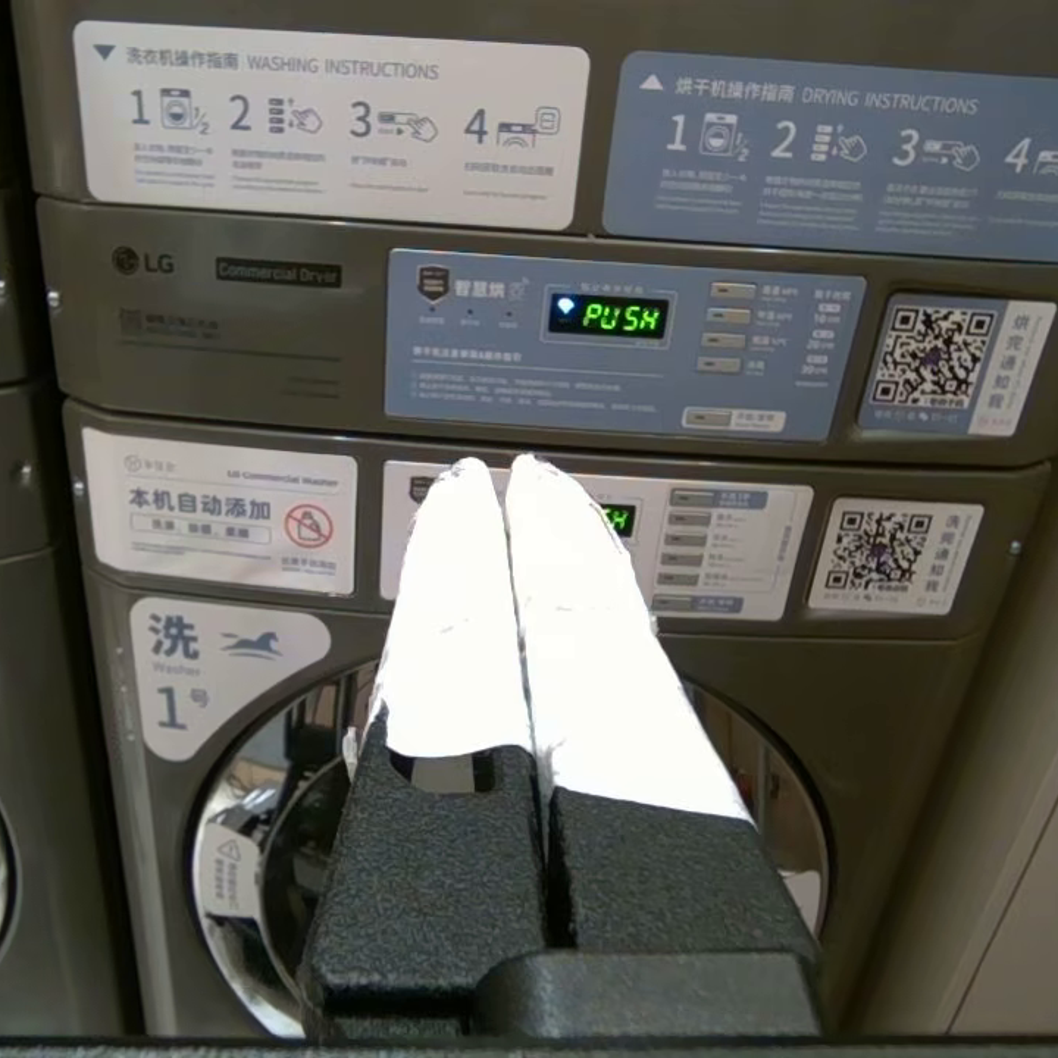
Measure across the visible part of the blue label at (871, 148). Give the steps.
Physical size ≈ 9.6 cm
Opposite edges: (864, 251), (877, 67)
Size in pixels = sqrt((877 - 864)^2 + (251 - 67)^2) = 184 px
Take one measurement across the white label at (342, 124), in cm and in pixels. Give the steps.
Physical size ≈ 28.2 cm
Opposite edges: (80, 108), (581, 139)
Size in pixels = sqrt((581 - 80)^2 + (139 - 108)^2) = 502 px
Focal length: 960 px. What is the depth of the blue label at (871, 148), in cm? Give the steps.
Depth = focal length * physical size / size in pixels = 960 * 9.6 / 184 = 50.1 cm
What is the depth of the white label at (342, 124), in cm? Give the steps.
Depth = focal length * physical size / size in pixels = 960 * 28.2 / 502 = 53.9 cm
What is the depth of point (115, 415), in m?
0.63
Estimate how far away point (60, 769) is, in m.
0.82
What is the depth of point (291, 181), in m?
0.55
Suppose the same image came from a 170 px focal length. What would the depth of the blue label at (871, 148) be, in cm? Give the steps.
Depth = focal length * physical size / size in pixels = 170 * 9.6 / 184 = 8.9 cm
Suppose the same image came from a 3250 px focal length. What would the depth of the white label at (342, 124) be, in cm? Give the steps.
Depth = focal length * physical size / size in pixels = 3250 * 28.2 / 502 = 182.6 cm
